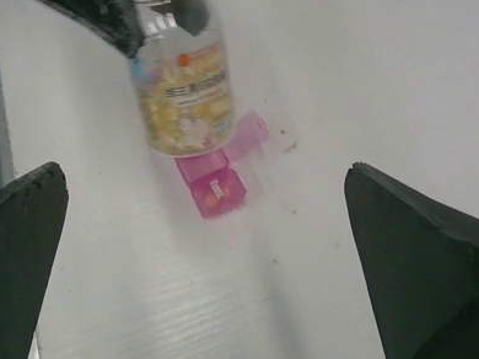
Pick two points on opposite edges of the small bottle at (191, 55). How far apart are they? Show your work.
True size ≈ 4.6 cm
Endpoints: (131, 63), (225, 51)
Size in the image = √((225 − 131)² + (63 − 51)²) = 95 px
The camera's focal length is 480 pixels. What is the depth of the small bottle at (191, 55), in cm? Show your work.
Depth = focal length × true size / size in the image = 480 × 4.6 / 95 = 23.2 cm
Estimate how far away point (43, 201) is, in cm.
12.9
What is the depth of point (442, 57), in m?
0.466
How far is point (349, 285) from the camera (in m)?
0.364
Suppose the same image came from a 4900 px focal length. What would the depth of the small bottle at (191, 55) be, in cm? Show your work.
Depth = focal length × true size / size in the image = 4900 × 4.6 / 95 = 237.3 cm
